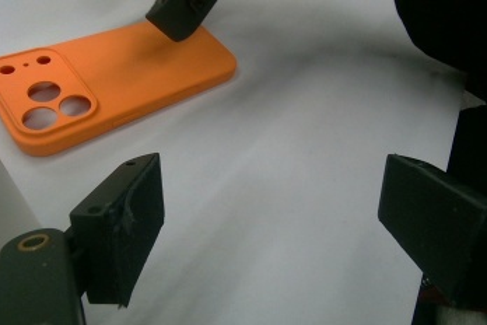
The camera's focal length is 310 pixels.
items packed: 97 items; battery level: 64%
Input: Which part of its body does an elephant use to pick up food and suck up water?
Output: An elephant uses its trunk to pick up food and suck up water.
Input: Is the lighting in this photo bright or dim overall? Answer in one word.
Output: Bright
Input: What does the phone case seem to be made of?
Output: Silicone or soft plastic
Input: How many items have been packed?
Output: 97 items have been packed.
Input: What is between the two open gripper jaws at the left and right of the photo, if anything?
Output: Nothing is held between the jaws; only the pale surface shows between them.
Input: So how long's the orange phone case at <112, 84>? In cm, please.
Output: roughly 15.1 cm
